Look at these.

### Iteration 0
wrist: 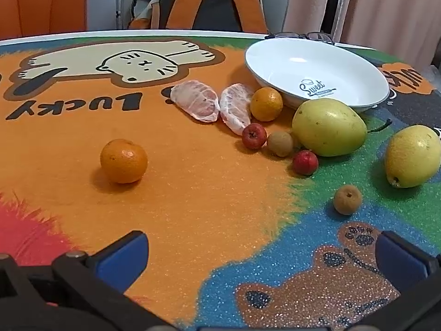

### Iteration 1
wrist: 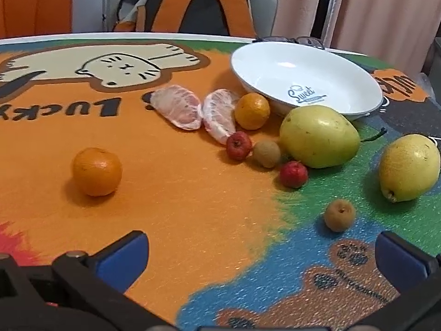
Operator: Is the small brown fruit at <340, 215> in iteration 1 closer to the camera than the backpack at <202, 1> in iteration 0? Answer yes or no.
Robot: Yes.
